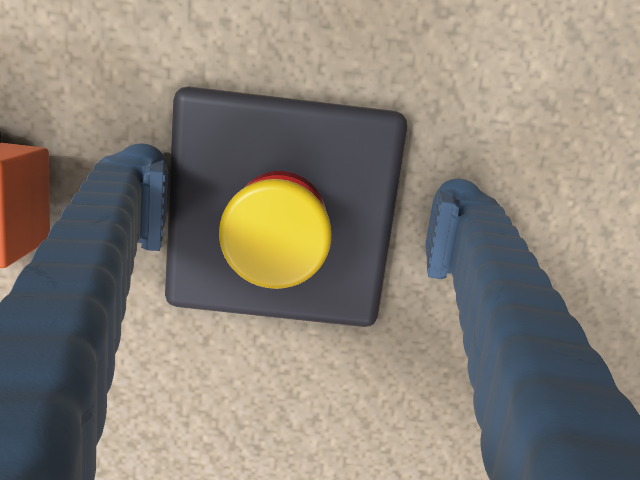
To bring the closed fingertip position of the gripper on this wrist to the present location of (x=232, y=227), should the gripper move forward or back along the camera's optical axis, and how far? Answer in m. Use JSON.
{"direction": "back", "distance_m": 0.039}

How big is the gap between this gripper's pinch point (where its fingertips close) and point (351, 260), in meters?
0.039

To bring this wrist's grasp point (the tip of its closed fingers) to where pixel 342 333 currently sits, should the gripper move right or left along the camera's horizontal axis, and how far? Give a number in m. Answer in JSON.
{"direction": "right", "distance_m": 0.023}

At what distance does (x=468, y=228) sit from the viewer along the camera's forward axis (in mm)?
241

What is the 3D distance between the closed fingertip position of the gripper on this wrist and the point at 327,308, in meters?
0.058

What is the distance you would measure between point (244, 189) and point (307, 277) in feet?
0.165

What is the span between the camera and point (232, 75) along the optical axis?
0.294m

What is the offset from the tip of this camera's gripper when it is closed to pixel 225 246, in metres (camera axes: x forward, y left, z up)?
(-0.036, 0.033, -0.019)

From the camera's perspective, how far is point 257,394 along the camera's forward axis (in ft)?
1.133

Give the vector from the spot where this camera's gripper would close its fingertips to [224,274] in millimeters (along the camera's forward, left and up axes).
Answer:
(10, 41, -35)

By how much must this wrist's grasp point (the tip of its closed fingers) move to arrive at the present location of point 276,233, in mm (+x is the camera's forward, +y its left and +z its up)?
(-38, 10, -14)

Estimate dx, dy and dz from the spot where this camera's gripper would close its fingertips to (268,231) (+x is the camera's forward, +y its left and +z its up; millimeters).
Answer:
(-39, 13, -13)

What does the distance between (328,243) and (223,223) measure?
0.049 meters

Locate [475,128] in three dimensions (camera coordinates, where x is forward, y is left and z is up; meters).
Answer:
(0.301, -0.081, 0.058)

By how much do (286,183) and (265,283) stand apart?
48 millimetres

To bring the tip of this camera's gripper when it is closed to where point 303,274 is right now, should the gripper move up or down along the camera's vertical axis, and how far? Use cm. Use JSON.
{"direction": "down", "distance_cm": 3.3}

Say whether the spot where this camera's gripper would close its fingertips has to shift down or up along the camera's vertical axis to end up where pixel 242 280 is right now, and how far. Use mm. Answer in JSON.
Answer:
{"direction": "down", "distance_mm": 38}

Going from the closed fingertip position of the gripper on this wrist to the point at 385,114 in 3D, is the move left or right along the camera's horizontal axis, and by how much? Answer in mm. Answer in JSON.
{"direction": "right", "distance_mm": 43}

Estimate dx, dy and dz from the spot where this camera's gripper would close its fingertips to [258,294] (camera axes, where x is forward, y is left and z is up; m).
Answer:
(0.013, 0.023, -0.046)

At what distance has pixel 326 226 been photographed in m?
0.264
